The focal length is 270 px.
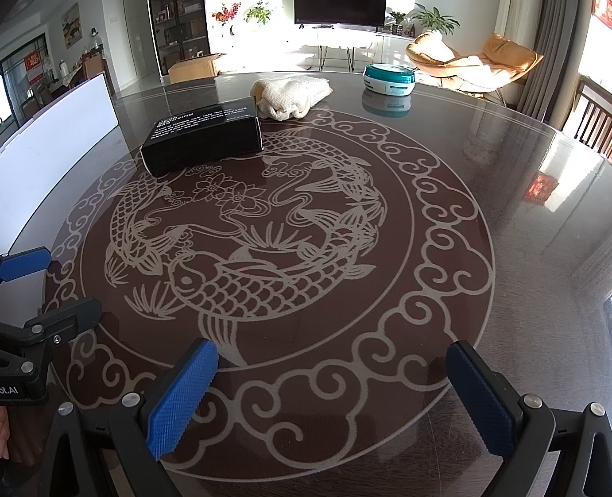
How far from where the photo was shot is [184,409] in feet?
0.245

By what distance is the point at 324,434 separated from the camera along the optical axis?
0.090 metres

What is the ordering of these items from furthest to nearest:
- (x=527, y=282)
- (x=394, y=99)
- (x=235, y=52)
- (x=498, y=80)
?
1. (x=235, y=52)
2. (x=498, y=80)
3. (x=394, y=99)
4. (x=527, y=282)

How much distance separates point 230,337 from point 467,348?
103mm

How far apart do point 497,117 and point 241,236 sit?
398mm

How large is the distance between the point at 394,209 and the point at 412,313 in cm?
7.4

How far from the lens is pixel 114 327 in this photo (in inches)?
4.83

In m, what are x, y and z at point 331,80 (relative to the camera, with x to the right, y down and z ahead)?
(0.033, -0.256, 0.357)

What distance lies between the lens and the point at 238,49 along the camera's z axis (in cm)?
224.7

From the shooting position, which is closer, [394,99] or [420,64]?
[394,99]

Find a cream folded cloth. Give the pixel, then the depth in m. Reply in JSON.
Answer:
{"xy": [289, 92], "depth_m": 0.226}

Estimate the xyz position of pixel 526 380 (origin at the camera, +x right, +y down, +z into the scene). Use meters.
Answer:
(0.109, 0.065, 0.090)

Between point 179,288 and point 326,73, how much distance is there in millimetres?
417

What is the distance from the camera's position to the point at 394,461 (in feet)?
0.260

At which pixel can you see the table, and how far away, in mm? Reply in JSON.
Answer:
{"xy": [524, 247], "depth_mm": 144}

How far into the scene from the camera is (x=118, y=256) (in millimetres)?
155

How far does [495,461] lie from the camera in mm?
69

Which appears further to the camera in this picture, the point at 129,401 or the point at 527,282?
the point at 527,282

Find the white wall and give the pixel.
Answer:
(46, 131)

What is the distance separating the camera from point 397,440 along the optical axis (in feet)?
0.279
